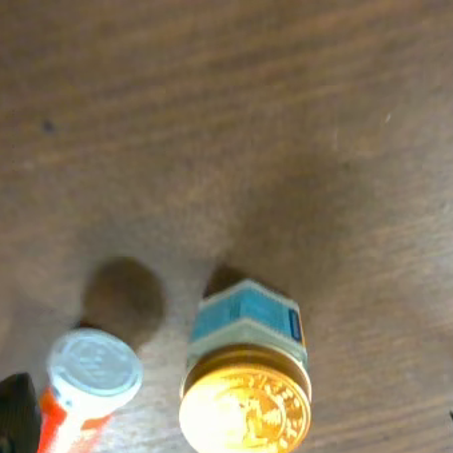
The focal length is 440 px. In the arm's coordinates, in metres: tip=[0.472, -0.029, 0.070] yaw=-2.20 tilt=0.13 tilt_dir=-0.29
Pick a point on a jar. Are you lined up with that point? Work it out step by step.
Jar: at (246, 382)
Going straight down, the gripper lands at: (259, 263)
Error right in the picture ≈ -0.002 m
Error up in the picture ≈ -0.018 m
Picture right, in the arm's axes = (cos(yaw), sin(yaw)) = (cos(-2.20), sin(-2.20)) = (-0.589, -0.808)
Picture up, in the arm's axes = (-sin(yaw), cos(yaw)) = (0.808, -0.589)
Move = error right × picture right + error up × picture up = -0.002 × (-0.589, -0.808) + (-0.018) × (0.808, -0.589) = (-0.013, 0.012) m
New position = tip + move = (0.472, -0.029) + (-0.013, 0.012) = (0.459, -0.017) m
Length of the move = √((-0.013)² + 0.012²) = 0.018 m
Lined up (within 0.02 m)? 0.018 < 0.02, so yes
